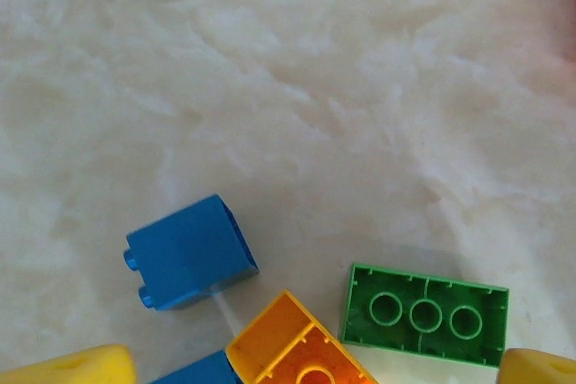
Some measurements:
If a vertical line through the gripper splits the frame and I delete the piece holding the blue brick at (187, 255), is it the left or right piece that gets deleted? left
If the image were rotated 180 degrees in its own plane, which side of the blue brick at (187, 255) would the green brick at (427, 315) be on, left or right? left
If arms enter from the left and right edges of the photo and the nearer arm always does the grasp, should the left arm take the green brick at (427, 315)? no
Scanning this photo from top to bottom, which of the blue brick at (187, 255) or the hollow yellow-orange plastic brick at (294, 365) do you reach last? the hollow yellow-orange plastic brick
